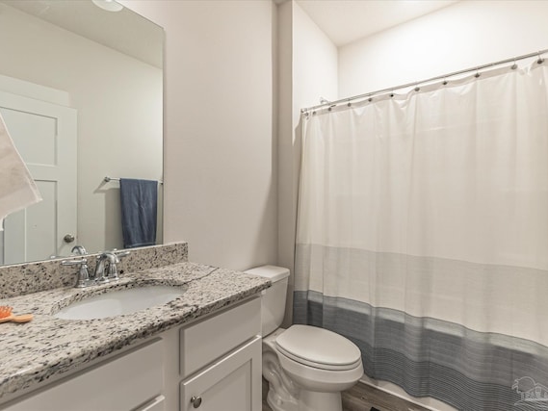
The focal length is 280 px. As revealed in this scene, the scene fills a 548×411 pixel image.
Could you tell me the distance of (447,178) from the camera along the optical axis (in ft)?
5.21

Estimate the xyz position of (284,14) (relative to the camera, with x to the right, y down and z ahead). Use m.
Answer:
(0.07, -1.39, 2.07)

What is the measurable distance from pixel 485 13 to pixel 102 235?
109 inches

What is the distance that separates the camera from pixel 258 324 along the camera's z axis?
1.09 m

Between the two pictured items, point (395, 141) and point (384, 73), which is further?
point (384, 73)

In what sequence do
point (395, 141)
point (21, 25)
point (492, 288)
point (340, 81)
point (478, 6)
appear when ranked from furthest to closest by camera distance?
point (340, 81) > point (478, 6) > point (395, 141) > point (492, 288) > point (21, 25)

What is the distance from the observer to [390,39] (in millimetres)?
2416

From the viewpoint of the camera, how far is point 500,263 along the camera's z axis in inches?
56.7

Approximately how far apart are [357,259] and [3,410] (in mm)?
1707

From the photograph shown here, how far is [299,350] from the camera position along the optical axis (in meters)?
1.46

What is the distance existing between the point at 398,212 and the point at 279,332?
3.42 ft

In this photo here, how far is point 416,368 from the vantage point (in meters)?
1.61

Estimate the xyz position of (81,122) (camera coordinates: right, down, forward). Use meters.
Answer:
(-0.76, -0.33, 1.08)

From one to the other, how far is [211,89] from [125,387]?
55.2 inches

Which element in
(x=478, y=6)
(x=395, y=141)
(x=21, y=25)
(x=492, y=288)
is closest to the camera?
(x=21, y=25)

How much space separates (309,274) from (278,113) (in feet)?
3.95

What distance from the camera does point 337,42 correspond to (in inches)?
103

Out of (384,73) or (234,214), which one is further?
(384,73)

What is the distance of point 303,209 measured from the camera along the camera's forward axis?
204 cm

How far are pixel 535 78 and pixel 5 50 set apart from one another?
2165mm

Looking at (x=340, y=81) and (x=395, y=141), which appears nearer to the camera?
(x=395, y=141)

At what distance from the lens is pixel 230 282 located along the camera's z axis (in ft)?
3.48

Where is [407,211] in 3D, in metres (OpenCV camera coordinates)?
(0.78, 0.03, 1.69)
